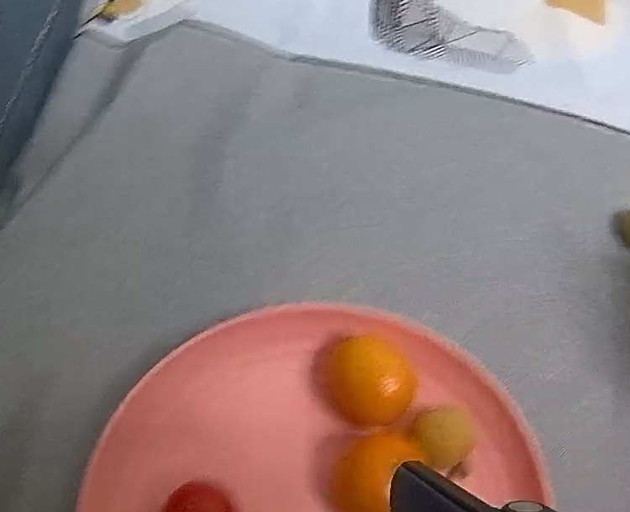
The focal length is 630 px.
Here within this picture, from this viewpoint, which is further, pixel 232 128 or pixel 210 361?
pixel 232 128

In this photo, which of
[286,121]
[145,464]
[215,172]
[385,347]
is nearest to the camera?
[145,464]

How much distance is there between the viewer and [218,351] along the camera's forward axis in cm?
26.5

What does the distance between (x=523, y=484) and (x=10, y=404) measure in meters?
0.227

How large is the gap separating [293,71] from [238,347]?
0.678 ft

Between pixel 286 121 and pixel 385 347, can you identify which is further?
pixel 286 121

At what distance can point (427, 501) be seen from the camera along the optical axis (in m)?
0.121

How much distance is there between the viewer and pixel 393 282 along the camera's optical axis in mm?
322

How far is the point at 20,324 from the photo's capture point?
26.2cm

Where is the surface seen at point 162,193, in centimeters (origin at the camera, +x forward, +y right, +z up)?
(32.5, -8.0, 3.4)

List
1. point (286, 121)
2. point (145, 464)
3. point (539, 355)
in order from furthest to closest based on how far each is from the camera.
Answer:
point (286, 121), point (539, 355), point (145, 464)

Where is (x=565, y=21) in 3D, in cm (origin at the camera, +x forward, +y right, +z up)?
(46.3, 21.3, 19.3)

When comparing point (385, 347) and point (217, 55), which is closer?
point (385, 347)

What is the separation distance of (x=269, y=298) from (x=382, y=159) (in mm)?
118

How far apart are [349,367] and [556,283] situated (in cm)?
14.5

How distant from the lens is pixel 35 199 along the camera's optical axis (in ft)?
0.980

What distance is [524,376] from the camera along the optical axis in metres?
0.300

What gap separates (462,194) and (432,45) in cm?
13.6

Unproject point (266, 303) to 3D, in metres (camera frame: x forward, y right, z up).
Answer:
(0.304, -0.023, -0.023)

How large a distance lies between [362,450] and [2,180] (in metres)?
0.241

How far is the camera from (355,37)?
16.74 inches

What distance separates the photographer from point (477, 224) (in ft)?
1.146

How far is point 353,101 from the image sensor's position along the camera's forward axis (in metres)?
0.391
